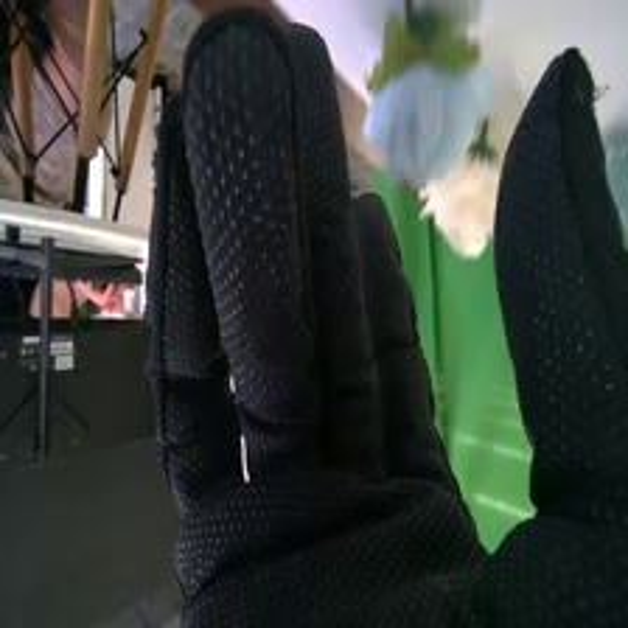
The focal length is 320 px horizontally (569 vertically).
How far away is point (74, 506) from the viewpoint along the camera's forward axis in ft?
2.02

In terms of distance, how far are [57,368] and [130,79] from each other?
0.49m

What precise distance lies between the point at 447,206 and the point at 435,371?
1128 mm

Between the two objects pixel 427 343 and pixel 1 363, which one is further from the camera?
pixel 427 343

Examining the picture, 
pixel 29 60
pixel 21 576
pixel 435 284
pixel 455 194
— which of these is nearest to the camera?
pixel 455 194

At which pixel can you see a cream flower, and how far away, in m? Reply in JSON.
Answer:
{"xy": [463, 203], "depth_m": 0.177}

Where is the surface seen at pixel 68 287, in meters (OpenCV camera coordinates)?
(-0.496, -0.028, 0.627)

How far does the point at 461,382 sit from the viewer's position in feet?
3.85

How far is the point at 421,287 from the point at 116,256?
1.03 m

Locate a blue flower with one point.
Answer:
[419, 119]

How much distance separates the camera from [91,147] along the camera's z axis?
2.011ft

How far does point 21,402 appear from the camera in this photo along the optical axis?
22.34 inches

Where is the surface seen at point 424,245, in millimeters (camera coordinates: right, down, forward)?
(430, -151, 1267)

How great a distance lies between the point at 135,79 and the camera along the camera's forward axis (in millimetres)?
843

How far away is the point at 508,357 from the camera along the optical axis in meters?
1.08

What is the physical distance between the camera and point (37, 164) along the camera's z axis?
0.76m

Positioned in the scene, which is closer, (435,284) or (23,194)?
(23,194)

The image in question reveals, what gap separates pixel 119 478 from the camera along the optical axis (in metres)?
0.68

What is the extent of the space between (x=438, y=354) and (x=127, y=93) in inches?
44.67
